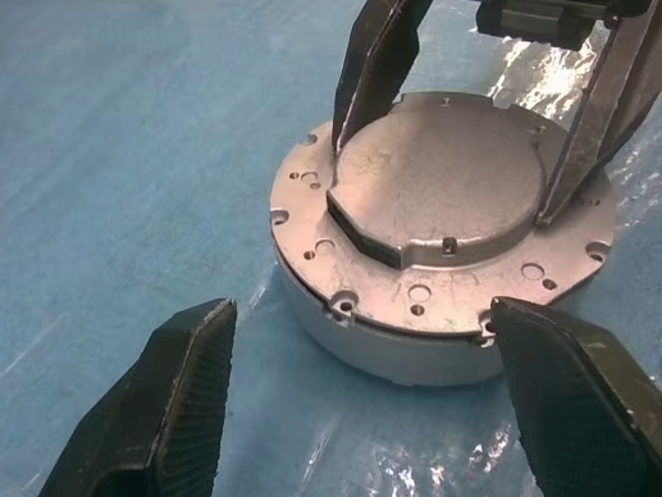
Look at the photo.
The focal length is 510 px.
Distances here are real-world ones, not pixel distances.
- point (334, 12) / point (645, 176) distance: 19.8 centimetres
- further back: point (430, 86) or point (488, 424): point (430, 86)
- camera range to point (334, 12): 30.8 centimetres
- point (469, 232) camera range: 12.9 centimetres
- depth at point (108, 32): 32.7 centimetres
- camera range to point (347, 310): 12.7 centimetres
- depth at point (645, 176): 19.5 centimetres
